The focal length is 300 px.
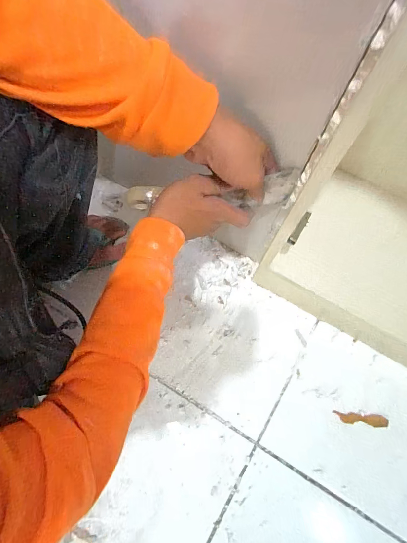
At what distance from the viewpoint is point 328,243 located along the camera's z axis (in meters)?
0.51

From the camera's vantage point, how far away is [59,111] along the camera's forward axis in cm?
24.0

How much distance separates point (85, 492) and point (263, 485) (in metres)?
0.36

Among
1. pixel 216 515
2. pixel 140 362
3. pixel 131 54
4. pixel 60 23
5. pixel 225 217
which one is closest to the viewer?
pixel 60 23

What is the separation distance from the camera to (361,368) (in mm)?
540

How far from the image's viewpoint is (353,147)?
51.4 cm

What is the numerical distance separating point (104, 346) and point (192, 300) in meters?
0.31

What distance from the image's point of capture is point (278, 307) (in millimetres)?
573

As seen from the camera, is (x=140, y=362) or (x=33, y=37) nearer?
(x=33, y=37)

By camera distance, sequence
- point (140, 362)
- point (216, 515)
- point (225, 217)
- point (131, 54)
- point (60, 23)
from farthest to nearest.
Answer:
point (216, 515) > point (225, 217) > point (140, 362) > point (131, 54) > point (60, 23)

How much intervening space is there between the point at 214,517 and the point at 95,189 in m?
0.64

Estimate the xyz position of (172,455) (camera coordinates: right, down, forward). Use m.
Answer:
(-0.051, 0.303, 0.486)

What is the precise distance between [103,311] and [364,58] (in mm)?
305

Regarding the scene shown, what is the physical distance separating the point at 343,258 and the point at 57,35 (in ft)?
1.55

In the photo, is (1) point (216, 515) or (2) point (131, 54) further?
(1) point (216, 515)

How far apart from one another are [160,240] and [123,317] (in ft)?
0.29

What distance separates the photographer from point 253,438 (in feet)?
1.63

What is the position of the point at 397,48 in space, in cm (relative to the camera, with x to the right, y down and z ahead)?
(10.7, -12.4, 16.9)

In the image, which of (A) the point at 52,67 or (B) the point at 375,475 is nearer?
(A) the point at 52,67

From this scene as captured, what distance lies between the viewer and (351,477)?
0.48m

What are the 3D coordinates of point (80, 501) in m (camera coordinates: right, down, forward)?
(-0.092, 0.173, 0.220)

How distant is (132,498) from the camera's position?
46.8cm

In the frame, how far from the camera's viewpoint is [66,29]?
19.9cm
